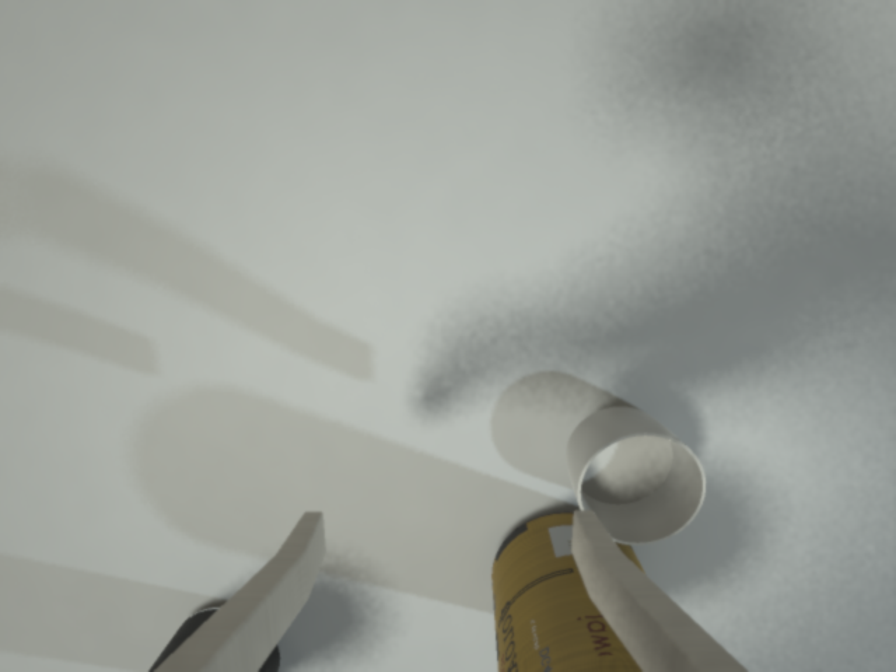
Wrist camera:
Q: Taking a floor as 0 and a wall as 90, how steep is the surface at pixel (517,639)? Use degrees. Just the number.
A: 90
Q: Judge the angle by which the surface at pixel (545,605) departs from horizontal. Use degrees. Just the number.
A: 90
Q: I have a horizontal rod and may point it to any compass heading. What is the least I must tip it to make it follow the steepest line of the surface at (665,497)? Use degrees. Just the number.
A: 87
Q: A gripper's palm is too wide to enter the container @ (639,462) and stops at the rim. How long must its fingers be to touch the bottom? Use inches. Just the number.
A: 0.9
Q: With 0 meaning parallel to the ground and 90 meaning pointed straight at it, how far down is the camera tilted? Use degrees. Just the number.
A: 76
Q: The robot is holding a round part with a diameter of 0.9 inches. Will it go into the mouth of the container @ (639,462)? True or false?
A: True.
